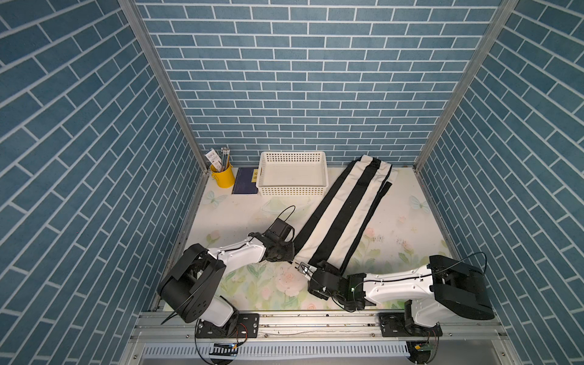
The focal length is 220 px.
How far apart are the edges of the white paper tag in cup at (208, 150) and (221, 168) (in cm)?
10.3
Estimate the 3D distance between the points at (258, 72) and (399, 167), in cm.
87.5
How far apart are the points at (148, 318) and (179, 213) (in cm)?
42.0
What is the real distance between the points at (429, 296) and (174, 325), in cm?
80.4
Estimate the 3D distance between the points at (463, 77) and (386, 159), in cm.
48.1
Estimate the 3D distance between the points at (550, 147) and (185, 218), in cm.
134.5
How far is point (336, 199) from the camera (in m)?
1.08
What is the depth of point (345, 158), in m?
1.23
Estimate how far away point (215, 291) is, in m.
0.47
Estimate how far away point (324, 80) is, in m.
0.90
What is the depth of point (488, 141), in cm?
80.0
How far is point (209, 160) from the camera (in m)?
1.06
